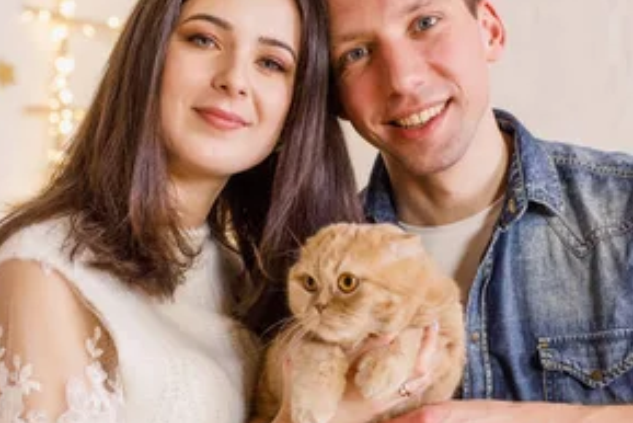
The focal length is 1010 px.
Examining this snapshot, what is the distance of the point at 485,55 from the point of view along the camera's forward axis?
172 cm

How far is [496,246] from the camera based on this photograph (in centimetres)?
157

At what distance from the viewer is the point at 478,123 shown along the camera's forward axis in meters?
1.64

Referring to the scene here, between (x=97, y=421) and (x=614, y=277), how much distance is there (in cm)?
81

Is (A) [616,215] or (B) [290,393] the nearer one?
(B) [290,393]

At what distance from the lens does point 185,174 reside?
1527 mm

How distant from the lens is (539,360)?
1533 millimetres

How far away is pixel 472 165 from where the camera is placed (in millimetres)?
1644

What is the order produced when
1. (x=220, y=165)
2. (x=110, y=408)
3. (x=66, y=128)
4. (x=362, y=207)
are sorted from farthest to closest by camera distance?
1. (x=66, y=128)
2. (x=362, y=207)
3. (x=220, y=165)
4. (x=110, y=408)

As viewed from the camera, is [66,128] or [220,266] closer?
[220,266]

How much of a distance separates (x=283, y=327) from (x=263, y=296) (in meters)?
0.08

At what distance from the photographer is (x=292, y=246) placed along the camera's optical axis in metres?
1.62

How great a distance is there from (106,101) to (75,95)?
2.00m

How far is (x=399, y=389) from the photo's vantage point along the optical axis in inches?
51.2

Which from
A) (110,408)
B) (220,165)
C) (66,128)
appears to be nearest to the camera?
(110,408)

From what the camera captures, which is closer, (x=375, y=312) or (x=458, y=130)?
(x=375, y=312)

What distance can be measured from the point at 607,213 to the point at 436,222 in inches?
11.2

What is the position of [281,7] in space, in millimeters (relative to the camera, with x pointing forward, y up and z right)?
(1533, 306, -52)

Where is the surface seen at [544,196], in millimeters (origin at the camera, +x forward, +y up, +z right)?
(1584, 24, 361)

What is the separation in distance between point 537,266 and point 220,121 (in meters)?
0.54

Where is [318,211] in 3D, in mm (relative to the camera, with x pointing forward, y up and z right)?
(1640, 0, 4)

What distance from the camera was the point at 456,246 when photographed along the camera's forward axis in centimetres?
167

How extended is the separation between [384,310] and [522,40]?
1.67 meters
